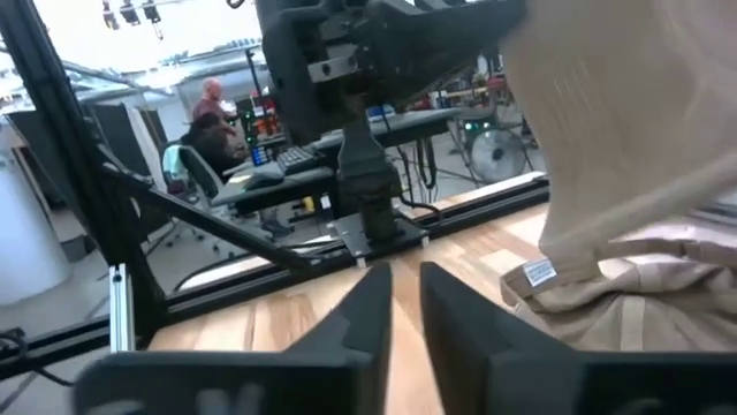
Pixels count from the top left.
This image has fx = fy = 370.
left-right and up-down from the gripper's centerline to the fabric at x=661, y=309: right by 9.1 in, then down by 5.1 in
